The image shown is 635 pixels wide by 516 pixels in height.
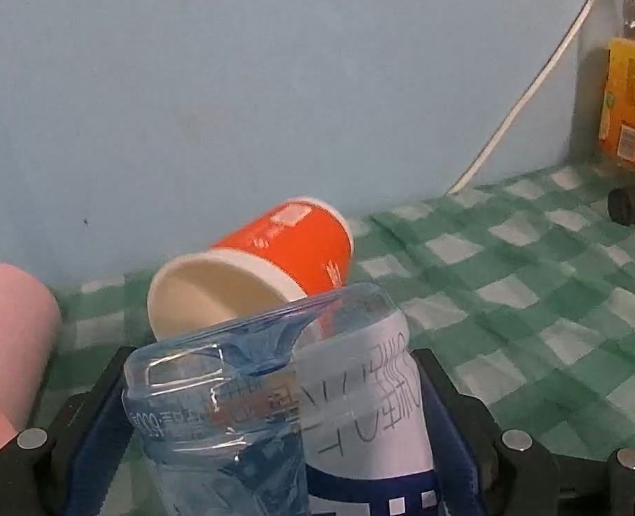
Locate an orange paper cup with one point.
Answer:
(269, 264)

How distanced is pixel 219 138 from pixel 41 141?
12.4 centimetres

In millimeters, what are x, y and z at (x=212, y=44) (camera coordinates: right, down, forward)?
(-65, -135, 240)

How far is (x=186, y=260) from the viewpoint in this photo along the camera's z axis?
6.70 inches

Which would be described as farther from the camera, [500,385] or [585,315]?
[585,315]

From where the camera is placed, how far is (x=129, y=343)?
243mm

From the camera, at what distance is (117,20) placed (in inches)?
8.27

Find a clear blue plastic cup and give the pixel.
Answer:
(310, 466)

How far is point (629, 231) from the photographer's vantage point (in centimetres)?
30.0

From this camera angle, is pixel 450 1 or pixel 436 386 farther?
pixel 450 1

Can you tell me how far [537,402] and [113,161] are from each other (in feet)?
0.974

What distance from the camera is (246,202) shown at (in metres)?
0.312

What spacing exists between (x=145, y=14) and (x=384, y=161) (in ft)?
0.687

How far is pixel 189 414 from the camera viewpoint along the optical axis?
0.074 metres

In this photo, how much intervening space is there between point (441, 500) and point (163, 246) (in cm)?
27.7

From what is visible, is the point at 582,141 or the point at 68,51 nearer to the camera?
the point at 68,51

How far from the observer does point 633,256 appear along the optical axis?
27.3 centimetres

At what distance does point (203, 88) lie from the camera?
0.835 feet

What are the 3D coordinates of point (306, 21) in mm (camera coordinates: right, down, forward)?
(-4, -156, 252)
